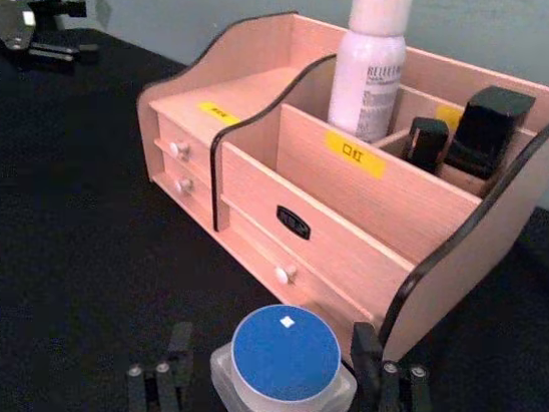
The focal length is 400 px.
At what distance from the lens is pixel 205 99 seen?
1.168 ft

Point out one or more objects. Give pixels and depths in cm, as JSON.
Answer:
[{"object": "watermelon frost", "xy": [287, 358], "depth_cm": 18.7}]

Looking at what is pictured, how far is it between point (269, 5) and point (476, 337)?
44.7 centimetres

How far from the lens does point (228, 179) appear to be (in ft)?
0.962

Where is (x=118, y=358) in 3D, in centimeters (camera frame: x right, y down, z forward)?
(-9.9, 9.7, 24.3)

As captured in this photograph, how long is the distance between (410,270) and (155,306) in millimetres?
176

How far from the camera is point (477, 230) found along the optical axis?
210 millimetres

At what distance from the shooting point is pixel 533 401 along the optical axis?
23.8 centimetres

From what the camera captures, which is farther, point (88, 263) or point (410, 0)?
point (88, 263)

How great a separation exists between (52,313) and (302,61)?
0.334 meters

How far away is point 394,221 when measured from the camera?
263 millimetres

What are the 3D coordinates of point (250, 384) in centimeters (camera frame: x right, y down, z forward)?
(-1.1, 8.0, 17.5)

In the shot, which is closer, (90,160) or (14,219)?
(14,219)

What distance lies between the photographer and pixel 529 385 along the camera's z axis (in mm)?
245

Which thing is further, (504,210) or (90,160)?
(90,160)

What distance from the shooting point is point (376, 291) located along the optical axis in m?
0.216

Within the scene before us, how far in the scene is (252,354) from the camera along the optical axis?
0.188 metres

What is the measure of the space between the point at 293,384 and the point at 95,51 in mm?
343
